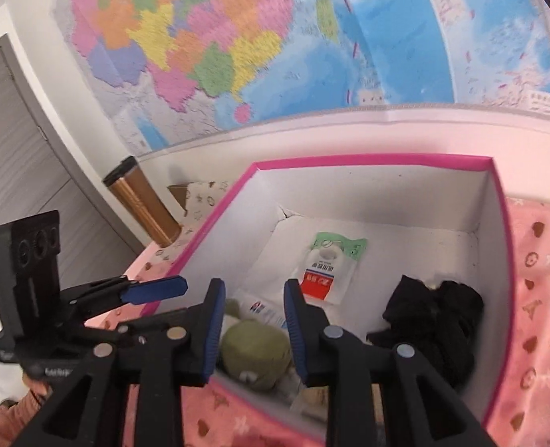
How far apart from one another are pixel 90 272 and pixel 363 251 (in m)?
1.486

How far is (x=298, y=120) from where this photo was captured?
0.938 feet

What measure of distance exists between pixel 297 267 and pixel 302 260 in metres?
0.012

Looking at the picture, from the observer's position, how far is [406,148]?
0.765 feet

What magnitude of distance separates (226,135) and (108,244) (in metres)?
1.268

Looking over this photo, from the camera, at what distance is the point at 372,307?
0.736 feet

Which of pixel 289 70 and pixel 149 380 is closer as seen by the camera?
pixel 149 380

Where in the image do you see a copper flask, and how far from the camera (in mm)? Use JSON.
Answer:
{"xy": [143, 205], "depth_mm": 423}

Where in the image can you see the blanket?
(543, 314)

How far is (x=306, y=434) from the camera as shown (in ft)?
0.307

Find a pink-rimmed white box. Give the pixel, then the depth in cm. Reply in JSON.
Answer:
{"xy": [375, 159], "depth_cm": 22.7}

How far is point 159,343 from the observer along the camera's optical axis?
78 millimetres

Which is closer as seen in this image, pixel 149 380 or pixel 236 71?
pixel 149 380

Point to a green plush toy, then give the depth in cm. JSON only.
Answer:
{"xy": [255, 350], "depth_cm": 17.9}

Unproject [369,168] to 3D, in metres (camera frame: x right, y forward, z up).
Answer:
(0.099, 0.238, 0.057)

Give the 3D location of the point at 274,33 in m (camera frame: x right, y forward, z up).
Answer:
(0.004, 0.206, 0.202)

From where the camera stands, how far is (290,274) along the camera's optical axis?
0.295m

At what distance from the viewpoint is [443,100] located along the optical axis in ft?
0.557

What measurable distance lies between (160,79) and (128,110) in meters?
0.195

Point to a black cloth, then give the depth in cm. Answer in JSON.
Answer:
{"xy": [435, 326], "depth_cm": 14.8}

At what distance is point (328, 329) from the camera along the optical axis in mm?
90

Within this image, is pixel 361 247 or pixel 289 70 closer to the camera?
pixel 289 70
